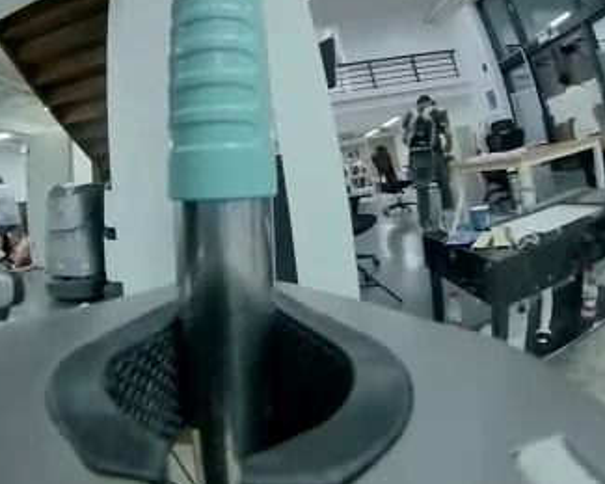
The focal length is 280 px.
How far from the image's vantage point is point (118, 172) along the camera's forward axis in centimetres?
114.7

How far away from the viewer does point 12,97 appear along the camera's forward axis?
2.022 meters

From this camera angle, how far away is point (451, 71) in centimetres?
596.6

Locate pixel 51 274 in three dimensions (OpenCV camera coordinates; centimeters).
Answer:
(-221.5, 48.6, 204.5)

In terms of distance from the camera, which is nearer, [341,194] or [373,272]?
[341,194]

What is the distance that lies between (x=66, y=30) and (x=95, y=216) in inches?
64.77

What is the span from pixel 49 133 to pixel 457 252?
14.399ft

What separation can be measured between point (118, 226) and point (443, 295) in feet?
4.996

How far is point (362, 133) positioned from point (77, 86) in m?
6.156

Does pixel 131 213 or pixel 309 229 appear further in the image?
pixel 131 213

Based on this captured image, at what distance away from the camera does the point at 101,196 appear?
2135mm

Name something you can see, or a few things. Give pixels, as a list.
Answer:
- ribbed teal grip [209,30]

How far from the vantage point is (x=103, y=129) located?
2.275 meters

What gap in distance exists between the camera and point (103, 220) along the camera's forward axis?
2.174 metres

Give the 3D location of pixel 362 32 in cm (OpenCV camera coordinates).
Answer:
(172.9, -491.7, 565.3)

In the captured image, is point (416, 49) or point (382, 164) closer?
point (382, 164)

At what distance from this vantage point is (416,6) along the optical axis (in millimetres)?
5387

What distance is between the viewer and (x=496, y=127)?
10.253 feet
